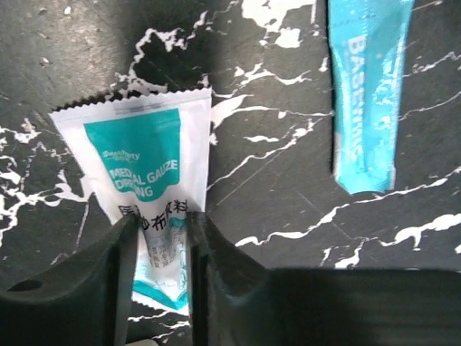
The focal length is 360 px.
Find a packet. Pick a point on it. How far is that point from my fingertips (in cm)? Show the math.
Where the fingertips would meet: pixel (161, 216), depth ≈ 14.9 cm
Packet: pixel (370, 14), depth ≈ 10.7 cm
Ahead = object depth − fingertip depth = 10.7 − 14.9 = -4.2 cm
Right of the fingertips ≈ 6.6 cm
Down from the fingertips ≈ -6.6 cm
Distance = √(ahead² + right² + down²) = √((-4.2)² + 6.6² + (-6.6)²) = 10.2 cm
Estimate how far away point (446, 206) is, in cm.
14.8
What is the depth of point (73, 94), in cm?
12.3
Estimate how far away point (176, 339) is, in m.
0.20
